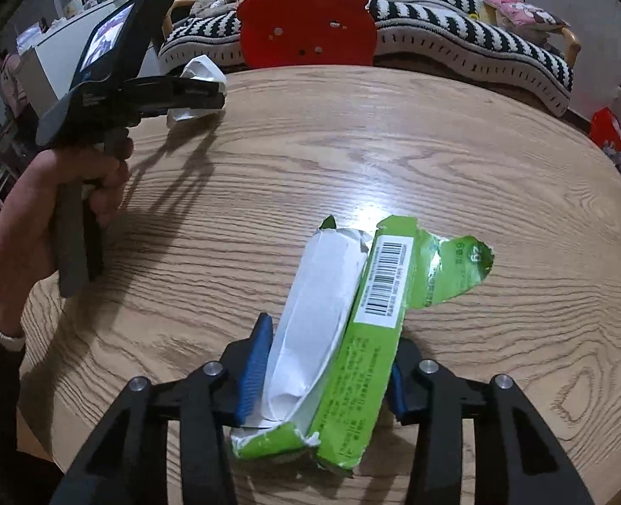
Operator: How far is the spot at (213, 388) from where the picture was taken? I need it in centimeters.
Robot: 7 centimeters, roughly.
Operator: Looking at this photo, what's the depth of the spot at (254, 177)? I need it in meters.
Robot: I'd say 0.19 meters.
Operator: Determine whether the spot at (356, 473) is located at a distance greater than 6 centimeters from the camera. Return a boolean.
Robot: true
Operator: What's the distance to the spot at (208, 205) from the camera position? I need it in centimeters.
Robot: Roughly 19 centimeters.
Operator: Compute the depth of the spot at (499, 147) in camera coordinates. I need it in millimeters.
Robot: Maybe 193 millimeters.
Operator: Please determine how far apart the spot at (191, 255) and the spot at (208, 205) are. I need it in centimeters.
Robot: About 4 centimeters, straight-line.
